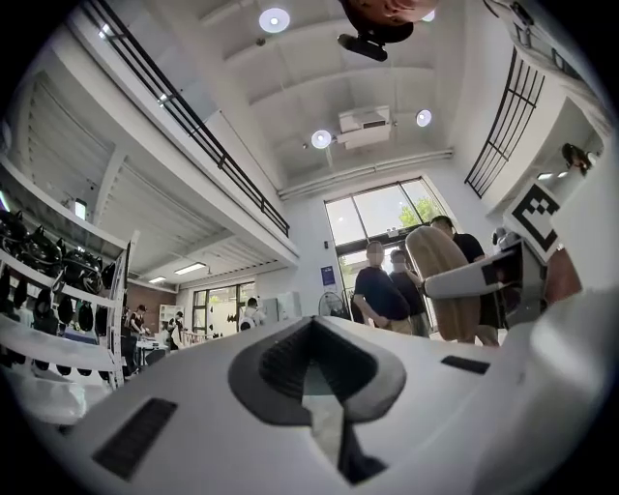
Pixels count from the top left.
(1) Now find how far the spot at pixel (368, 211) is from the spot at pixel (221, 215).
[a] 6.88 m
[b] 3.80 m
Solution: b
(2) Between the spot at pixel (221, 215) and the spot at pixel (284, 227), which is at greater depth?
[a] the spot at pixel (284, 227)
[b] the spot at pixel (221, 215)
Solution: a
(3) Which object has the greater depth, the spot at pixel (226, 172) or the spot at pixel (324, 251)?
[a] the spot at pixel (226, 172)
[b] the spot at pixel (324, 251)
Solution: b
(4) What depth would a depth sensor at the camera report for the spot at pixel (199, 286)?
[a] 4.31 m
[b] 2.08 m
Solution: a
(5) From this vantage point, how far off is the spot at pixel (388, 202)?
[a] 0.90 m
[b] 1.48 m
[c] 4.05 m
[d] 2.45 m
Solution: c
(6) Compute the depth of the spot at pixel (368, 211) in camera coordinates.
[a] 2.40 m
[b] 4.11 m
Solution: b
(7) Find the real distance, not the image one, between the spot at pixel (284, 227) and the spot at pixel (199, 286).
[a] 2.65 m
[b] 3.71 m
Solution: b
